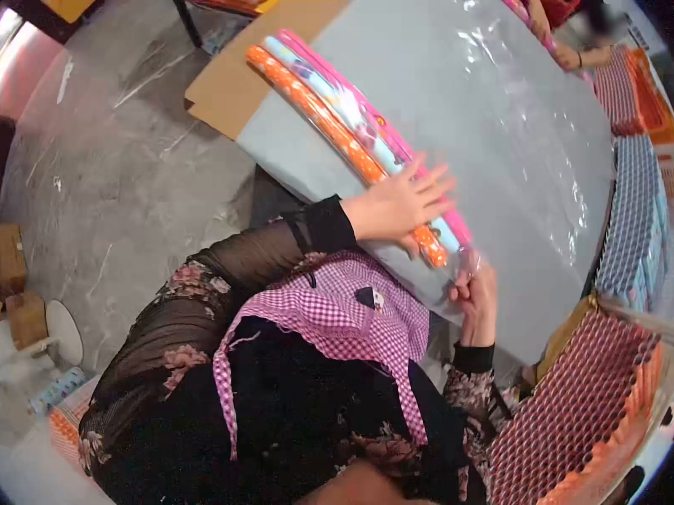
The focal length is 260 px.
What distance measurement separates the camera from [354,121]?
0.34m

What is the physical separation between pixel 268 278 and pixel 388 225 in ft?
0.56

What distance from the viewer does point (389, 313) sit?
15.53 inches

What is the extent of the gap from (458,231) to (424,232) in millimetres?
58

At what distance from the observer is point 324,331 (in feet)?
0.82

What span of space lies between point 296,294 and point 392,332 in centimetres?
12.2

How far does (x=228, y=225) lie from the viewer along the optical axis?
0.85m

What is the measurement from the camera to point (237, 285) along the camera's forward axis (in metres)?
0.28

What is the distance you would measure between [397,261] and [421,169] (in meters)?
0.15

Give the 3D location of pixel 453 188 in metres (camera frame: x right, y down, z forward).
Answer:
(0.183, -0.100, 0.370)

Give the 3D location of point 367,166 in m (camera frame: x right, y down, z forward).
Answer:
(0.044, -0.123, 0.355)

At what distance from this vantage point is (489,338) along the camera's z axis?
348 mm

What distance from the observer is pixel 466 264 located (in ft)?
1.23

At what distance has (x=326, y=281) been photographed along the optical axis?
0.38m

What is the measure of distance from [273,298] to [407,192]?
22.8 cm

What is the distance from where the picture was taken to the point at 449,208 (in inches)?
14.65

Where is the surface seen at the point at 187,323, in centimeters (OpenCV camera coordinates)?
(-13.4, 6.5, 20.0)
